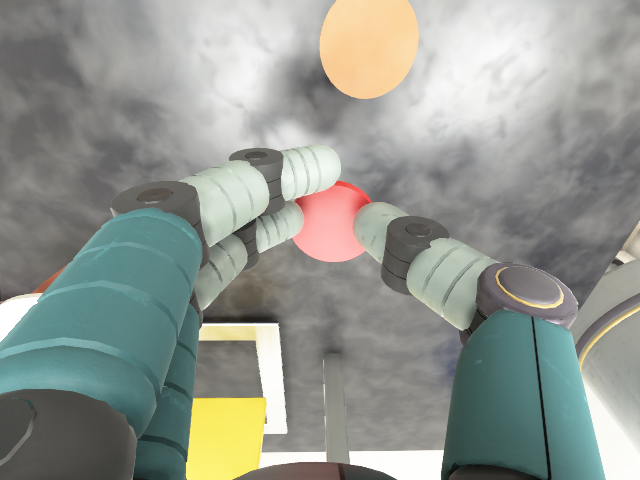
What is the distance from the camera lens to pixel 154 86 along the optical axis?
0.312 m

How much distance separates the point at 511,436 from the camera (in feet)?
0.259

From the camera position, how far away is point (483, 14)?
28.5 cm

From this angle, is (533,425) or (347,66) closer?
(533,425)

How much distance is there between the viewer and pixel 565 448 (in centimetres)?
7.6

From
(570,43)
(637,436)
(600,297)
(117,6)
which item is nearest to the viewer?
(117,6)

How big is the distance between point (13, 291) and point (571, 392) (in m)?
0.629

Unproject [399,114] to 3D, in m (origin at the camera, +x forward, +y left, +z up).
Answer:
(0.331, -0.082, 0.130)

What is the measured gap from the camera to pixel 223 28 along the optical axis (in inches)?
11.29

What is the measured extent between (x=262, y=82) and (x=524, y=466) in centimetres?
33.2

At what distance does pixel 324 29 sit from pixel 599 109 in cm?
29.5

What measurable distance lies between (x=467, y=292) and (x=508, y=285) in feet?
0.052

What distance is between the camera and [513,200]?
1.280 feet

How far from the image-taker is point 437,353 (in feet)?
1.824

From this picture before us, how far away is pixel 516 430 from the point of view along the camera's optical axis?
8.0 centimetres

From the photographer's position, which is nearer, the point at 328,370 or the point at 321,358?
the point at 328,370

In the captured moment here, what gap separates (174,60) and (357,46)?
0.171 m

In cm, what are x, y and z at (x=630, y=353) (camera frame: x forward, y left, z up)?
(56.3, -54.7, -20.0)

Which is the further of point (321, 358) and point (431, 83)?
point (321, 358)

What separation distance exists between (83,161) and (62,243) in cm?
13.1

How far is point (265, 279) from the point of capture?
45.4 cm

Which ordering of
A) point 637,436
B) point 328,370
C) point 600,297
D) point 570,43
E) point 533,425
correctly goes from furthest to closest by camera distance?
point 600,297 > point 637,436 > point 328,370 > point 570,43 > point 533,425

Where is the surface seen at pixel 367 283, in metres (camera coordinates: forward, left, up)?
(0.461, -0.069, -0.063)
